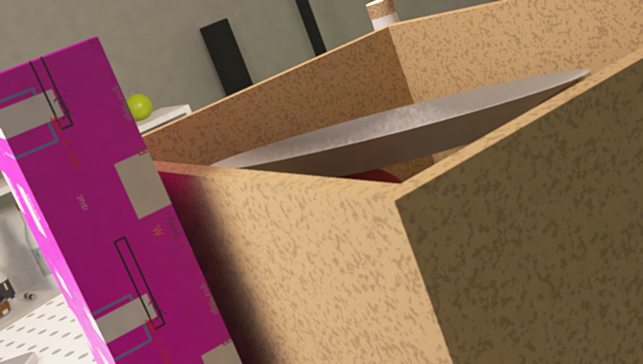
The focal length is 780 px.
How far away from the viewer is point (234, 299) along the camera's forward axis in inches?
16.48

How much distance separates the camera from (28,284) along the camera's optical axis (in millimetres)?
2058

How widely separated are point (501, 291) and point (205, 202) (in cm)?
17.5

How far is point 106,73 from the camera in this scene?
14.27 inches

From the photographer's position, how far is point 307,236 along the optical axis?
301mm

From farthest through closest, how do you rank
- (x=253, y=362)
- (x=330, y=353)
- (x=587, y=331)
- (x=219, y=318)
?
(x=253, y=362) → (x=219, y=318) → (x=330, y=353) → (x=587, y=331)

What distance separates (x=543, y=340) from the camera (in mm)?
270

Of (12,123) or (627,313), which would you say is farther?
(12,123)

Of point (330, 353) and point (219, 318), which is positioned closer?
point (330, 353)

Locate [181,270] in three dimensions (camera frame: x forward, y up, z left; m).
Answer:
(0.386, -0.043, 0.069)

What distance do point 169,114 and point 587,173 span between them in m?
1.845

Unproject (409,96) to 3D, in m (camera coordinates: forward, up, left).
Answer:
(0.713, 0.077, -0.080)

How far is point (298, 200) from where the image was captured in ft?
0.963

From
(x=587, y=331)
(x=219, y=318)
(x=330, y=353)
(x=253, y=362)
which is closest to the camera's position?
(x=587, y=331)

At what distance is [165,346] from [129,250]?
52 millimetres

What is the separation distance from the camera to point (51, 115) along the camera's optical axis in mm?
353

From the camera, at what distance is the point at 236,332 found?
444 millimetres

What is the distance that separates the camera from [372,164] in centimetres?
43.1

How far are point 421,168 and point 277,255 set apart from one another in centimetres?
40.6

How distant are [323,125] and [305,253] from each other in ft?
1.209

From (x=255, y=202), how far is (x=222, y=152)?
0.301 metres

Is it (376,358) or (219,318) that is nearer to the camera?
(376,358)

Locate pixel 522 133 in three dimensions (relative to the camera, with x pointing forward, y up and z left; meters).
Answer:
(0.260, 0.016, -0.067)
